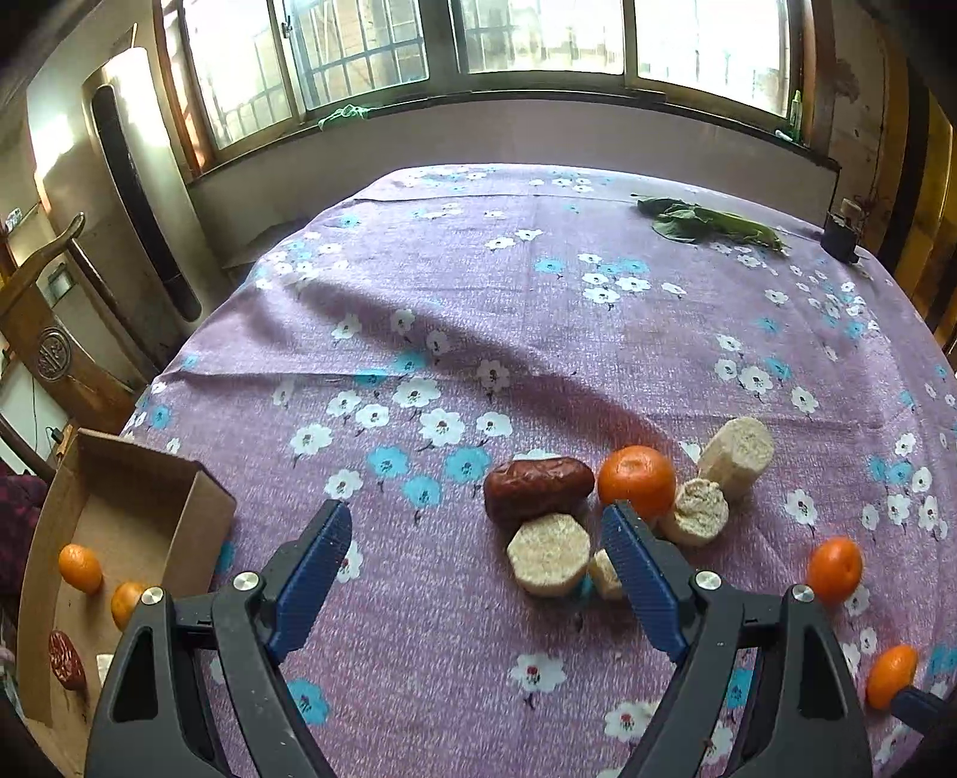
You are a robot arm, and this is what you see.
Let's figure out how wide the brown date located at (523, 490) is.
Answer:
2.3 cm.
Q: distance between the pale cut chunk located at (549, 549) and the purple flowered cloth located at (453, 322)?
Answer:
14.4 cm.
